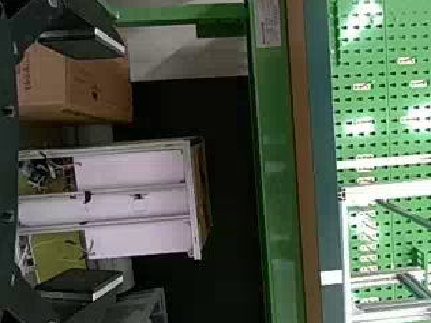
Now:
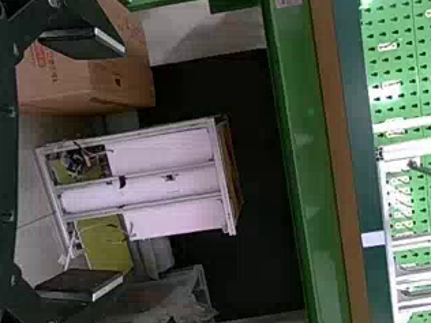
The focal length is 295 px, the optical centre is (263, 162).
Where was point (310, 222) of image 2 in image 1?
[275, 250]
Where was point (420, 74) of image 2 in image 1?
[391, 115]
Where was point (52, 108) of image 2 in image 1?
[20, 115]
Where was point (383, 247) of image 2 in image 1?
[341, 286]
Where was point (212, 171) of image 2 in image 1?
[182, 192]
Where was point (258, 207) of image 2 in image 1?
[227, 232]
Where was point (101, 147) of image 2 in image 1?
[69, 160]
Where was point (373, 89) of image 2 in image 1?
[346, 125]
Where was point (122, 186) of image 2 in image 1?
[86, 201]
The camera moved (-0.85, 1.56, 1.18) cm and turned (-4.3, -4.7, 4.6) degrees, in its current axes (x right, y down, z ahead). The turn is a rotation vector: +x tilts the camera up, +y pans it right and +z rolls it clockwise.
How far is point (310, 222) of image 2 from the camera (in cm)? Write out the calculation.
Same point in image 1: (275, 250)
Lens distortion: small
Corrected for the turn = (275, 250) rotated by (4.3, 4.7, -4.6) degrees = (305, 225)
Parallax in x = 305 − 310 = -5 px, too small to triangulate
Depth by eye ≈ 50.1 cm
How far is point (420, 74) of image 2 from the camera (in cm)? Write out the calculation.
Same point in image 1: (391, 115)
Lens distortion: small
Corrected for the turn = (391, 115) rotated by (4.3, 4.7, -4.6) degrees = (418, 78)
Parallax in y = 78 − 74 = 4 px, too small to triangulate
Depth by eye ≈ 118.3 cm
